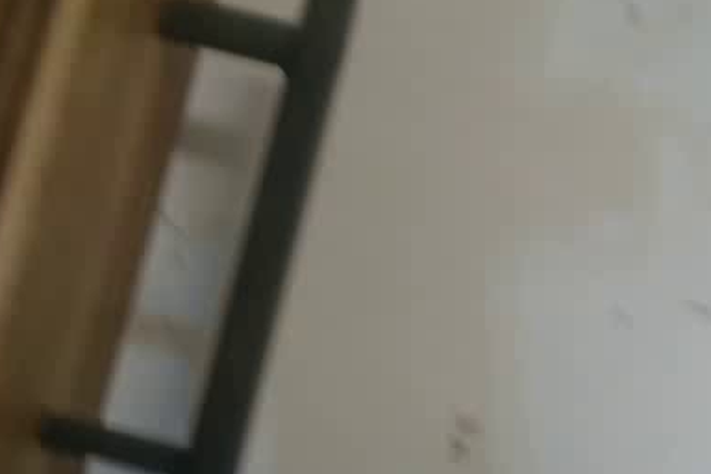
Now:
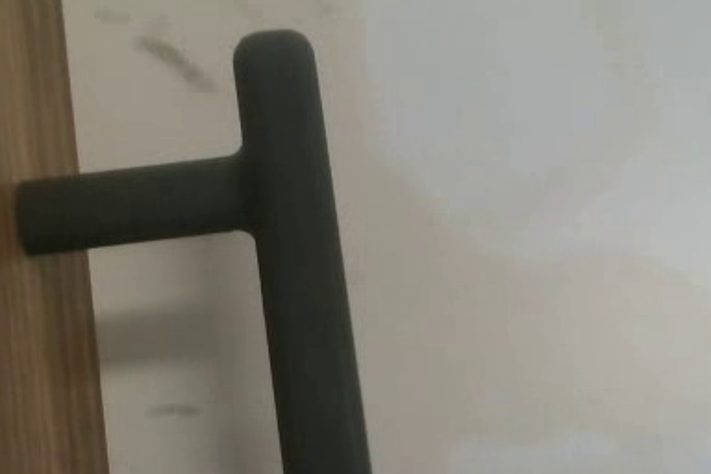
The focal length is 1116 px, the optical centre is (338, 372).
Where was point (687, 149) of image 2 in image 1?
out of view
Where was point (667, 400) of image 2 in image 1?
out of view
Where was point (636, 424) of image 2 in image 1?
out of view
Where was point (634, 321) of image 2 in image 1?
out of view
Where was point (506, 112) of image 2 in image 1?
out of view
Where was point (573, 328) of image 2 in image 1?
out of view
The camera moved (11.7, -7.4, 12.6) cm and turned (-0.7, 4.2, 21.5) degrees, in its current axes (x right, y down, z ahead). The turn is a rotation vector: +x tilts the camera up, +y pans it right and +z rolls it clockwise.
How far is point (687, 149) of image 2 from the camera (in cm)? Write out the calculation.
Same point in image 1: out of view, so can't triangulate
Depth: about 26.7 cm
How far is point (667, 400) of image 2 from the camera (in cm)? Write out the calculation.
Same point in image 1: out of view, so can't triangulate
Depth: about 25.7 cm
